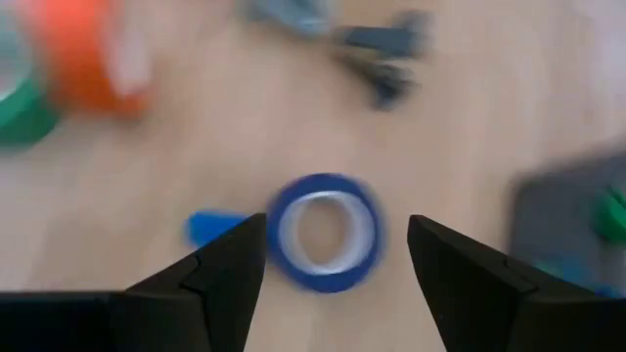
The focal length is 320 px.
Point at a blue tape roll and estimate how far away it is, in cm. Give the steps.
Location: (329, 278)
Endpoints: (325, 174), (325, 292)
Size in the image = 292 - 174 = 118 px
Real size: about 5.9 cm
Distance = focal length * real size / size in the image = 320 * 5.9 / 118 = 16.0 cm
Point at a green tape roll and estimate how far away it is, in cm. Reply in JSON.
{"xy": [29, 116], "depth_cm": 14.4}
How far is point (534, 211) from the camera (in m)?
0.217
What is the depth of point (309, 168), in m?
0.189
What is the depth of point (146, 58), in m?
0.178
